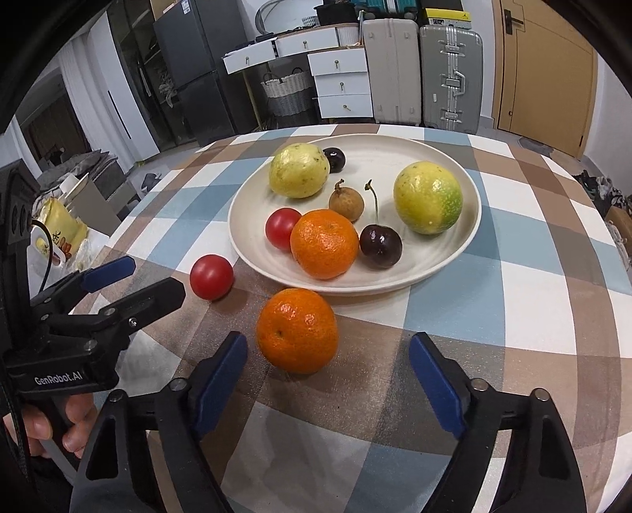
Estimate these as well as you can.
If the goal is to get the red tomato at pixel (211,276) nearer the photo's vertical midline, should I tap its right or left side? left
If someone said the dark cherry at pixel (336,159) is to the right of the red tomato at pixel (211,276) in this photo, would they be wrong? no
